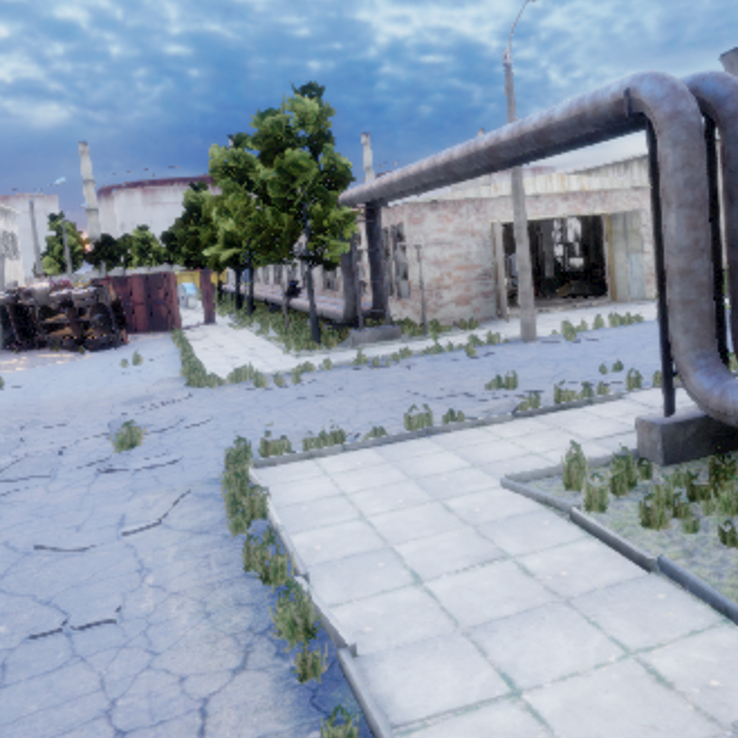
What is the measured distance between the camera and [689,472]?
28.9 feet

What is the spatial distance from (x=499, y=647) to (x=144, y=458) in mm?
8771

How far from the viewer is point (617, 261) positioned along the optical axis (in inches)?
1163

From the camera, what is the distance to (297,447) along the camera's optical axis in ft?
42.1

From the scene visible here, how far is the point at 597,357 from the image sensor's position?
18.2 metres

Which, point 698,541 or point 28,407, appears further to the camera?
point 28,407

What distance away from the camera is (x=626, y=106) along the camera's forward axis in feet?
29.8

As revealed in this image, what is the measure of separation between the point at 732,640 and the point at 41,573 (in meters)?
7.23

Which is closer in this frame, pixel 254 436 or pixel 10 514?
pixel 10 514

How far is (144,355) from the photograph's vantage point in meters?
29.0

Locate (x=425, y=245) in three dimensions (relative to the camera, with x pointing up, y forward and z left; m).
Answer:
(4.96, 27.85, -2.30)

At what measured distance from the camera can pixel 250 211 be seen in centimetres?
2420

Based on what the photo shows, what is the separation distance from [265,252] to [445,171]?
10650 mm

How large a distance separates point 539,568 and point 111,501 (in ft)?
21.8

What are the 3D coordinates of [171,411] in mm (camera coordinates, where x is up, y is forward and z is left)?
(-890, 17247, 4494)

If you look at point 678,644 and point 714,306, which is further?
point 714,306

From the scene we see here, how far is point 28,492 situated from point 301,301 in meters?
22.2

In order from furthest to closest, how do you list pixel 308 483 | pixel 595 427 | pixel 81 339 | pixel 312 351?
pixel 81 339
pixel 312 351
pixel 595 427
pixel 308 483

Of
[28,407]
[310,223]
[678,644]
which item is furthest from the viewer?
[310,223]

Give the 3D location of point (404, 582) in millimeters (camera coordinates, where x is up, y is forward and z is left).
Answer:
(-2075, 7343, -392)

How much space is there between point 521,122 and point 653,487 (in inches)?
268

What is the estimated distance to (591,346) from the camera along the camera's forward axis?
20090mm

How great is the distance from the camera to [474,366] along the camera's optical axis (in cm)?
1885
